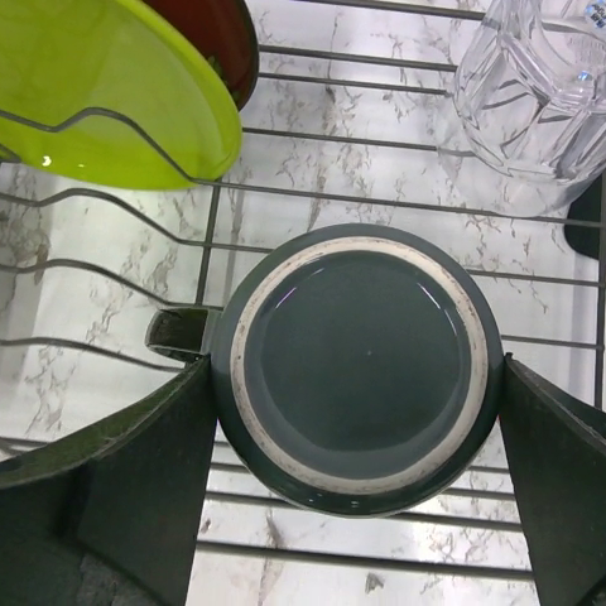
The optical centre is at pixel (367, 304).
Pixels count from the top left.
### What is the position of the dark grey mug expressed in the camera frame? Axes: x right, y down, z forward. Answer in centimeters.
(-0.4, 1.2, 13.4)

